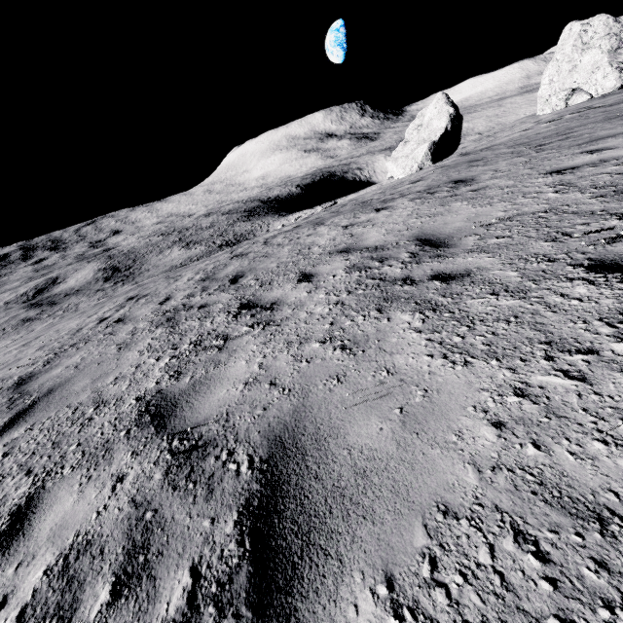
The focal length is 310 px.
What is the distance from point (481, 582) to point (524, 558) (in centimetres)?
18

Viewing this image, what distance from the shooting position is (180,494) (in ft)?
6.09

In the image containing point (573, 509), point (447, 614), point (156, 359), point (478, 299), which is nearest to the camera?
point (447, 614)

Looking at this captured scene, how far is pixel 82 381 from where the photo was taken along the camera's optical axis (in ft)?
13.9

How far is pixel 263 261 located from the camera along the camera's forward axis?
7.61m

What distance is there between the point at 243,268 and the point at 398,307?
5.35 meters

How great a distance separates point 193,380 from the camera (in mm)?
3131

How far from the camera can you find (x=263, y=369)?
2848mm

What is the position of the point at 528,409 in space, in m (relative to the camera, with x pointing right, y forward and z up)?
(1.12, 1.61, -0.51)

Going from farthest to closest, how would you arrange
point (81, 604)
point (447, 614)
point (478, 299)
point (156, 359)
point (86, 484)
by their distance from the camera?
1. point (156, 359)
2. point (478, 299)
3. point (86, 484)
4. point (81, 604)
5. point (447, 614)

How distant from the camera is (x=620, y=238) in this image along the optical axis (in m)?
2.82

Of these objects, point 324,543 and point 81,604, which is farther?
point 81,604

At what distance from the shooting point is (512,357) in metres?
1.97

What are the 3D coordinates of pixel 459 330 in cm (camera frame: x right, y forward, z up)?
(115, 241, -15)

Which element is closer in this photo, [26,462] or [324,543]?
[324,543]

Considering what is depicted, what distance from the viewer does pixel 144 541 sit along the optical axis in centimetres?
165

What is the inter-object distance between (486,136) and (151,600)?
6030 cm

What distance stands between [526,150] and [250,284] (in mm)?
8523

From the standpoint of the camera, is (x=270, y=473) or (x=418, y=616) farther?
(x=270, y=473)

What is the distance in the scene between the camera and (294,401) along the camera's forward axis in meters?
2.29

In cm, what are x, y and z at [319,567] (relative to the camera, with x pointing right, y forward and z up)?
(3, 128, -105)

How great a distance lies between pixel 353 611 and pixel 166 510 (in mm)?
1185

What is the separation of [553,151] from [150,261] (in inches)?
3293
